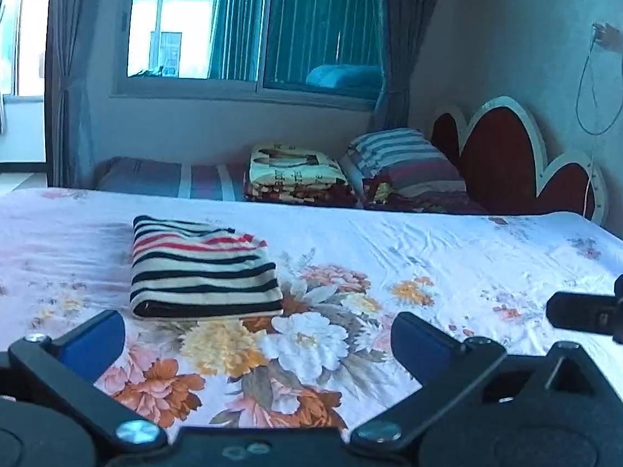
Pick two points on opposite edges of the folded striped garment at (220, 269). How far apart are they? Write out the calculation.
Real span ≈ 22.4 cm
Opposite edges: (131, 266), (276, 272)
Span in pixels = √((276 − 131)² + (272 − 266)²) = 145 px
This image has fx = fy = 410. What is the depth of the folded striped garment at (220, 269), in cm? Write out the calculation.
Depth = focal length × real span ÷ span in pixels = 410 × 22.4 ÷ 145 = 63.3 cm
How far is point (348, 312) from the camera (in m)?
0.63
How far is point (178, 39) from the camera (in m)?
2.36
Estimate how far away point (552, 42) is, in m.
1.47
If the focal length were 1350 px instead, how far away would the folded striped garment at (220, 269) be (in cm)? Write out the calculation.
Depth = focal length × real span ÷ span in pixels = 1350 × 22.4 ÷ 145 = 208.6 cm
